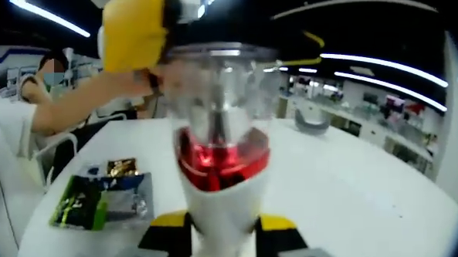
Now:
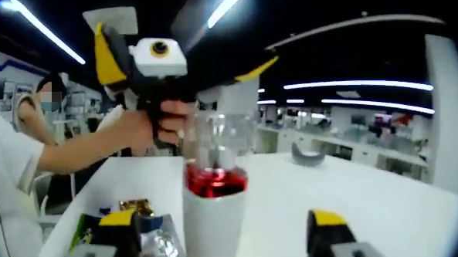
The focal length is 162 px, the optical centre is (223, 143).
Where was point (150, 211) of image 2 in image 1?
[135, 170]
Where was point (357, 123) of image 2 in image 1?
[369, 101]
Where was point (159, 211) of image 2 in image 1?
[142, 169]
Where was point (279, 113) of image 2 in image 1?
[291, 80]
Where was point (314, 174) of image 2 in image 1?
[316, 144]
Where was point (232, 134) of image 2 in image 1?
moved
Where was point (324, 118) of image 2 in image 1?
[336, 91]
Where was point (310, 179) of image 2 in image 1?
[309, 148]
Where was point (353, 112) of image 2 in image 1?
[366, 89]
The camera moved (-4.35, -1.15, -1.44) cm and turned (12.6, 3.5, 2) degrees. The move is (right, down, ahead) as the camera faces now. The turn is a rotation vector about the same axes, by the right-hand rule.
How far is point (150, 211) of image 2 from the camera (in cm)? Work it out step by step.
Match in image 1: (135, 170)
Lens distortion: too large to triangulate
Depth by eye: about 23.4 cm
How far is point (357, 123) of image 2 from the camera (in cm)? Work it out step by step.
Match in image 1: (369, 101)
Lens distortion: too large to triangulate
Depth by eye: about 355.1 cm
